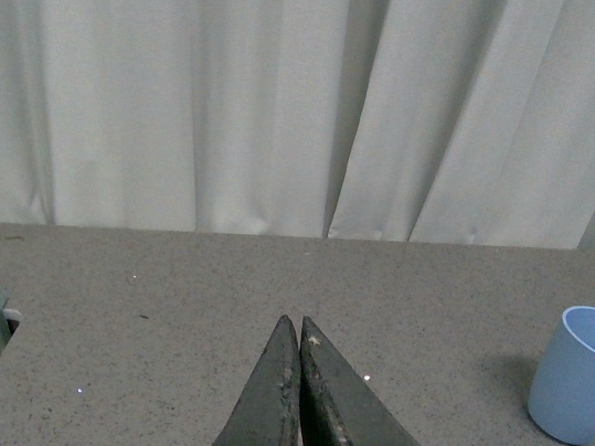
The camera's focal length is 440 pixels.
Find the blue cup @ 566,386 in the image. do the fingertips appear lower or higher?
Higher.
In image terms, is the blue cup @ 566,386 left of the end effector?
Nope.
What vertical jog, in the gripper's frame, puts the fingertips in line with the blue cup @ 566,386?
Down by 8.7 inches.
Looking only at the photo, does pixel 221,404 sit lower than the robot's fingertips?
Yep.
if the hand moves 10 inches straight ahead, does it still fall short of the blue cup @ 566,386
Nope.
